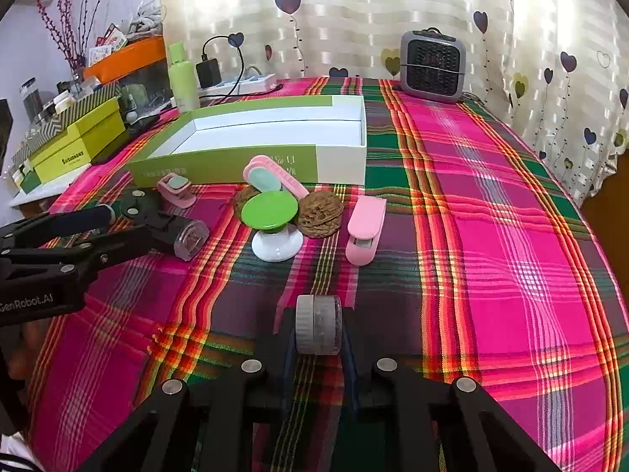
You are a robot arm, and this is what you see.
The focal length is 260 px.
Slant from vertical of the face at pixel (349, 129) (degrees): 88
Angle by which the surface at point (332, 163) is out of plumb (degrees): 0
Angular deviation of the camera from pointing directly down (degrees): 45
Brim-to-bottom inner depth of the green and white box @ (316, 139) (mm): 34
